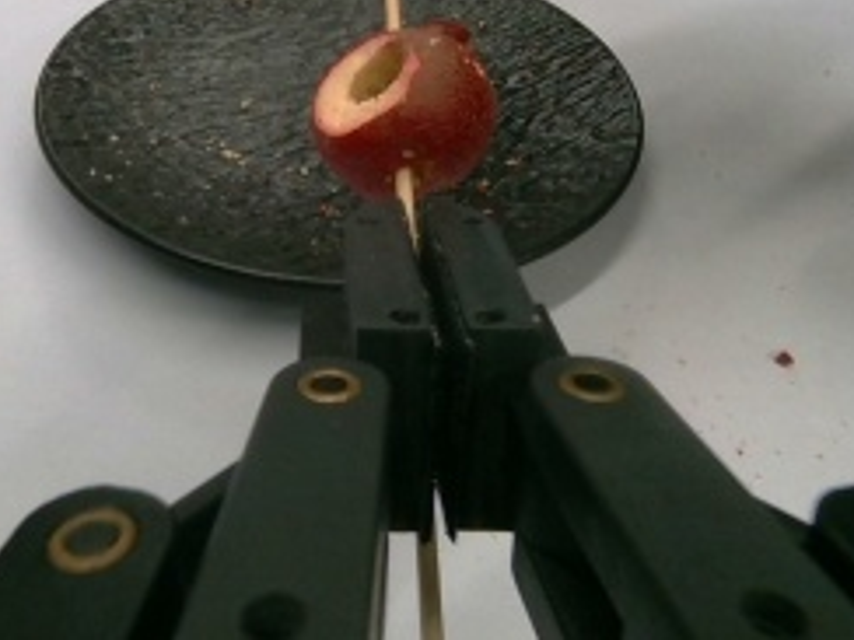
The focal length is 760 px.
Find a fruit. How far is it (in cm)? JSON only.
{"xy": [407, 99], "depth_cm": 13.8}
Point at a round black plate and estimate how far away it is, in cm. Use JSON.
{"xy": [180, 78], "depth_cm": 28.2}
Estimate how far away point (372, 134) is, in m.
0.140
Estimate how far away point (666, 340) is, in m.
0.216
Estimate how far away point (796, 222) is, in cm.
25.6
